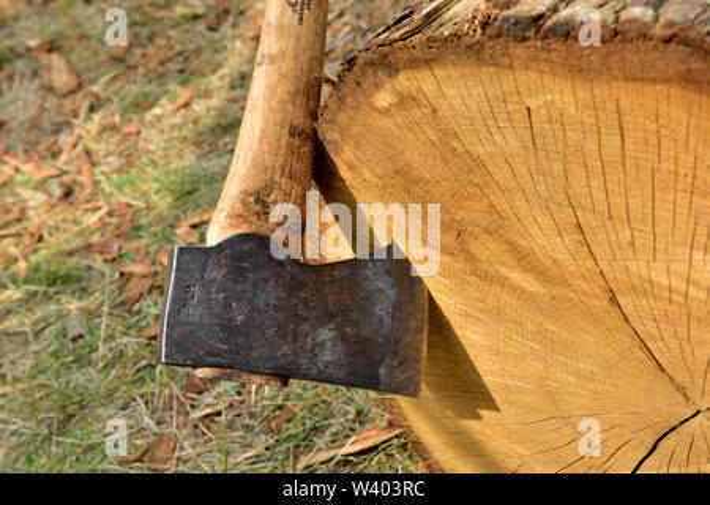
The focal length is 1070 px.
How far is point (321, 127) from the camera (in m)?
0.659
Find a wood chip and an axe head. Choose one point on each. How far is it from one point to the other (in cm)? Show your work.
Wood chip: at (349, 445), depth ~ 83.1 cm
Axe head: at (295, 314), depth ~ 63.0 cm
Offset in the image plane ~ 11.8 cm
Depth offset = 83.1 - 63.0 = 20.1 cm
Straight-line distance = sqrt(offset in the image plane**2 + depth offset**2) = sqrt(11.8**2 + 20.1**2) = 23.3 cm
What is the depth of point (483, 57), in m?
0.565
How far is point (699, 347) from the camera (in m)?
0.583
